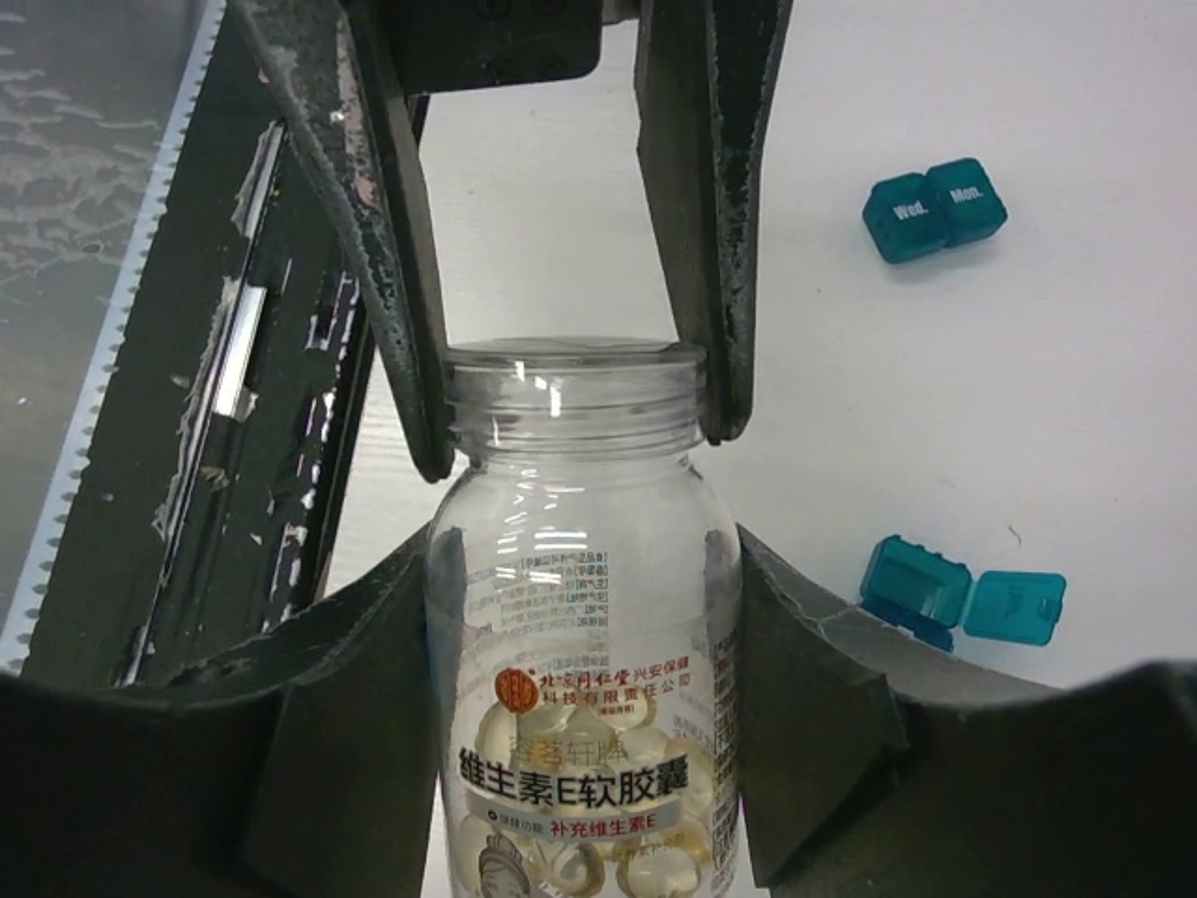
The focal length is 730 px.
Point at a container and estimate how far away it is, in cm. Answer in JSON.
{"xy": [584, 550], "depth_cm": 9.5}
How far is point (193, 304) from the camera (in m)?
0.365
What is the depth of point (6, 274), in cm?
37.5
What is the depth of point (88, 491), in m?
0.338
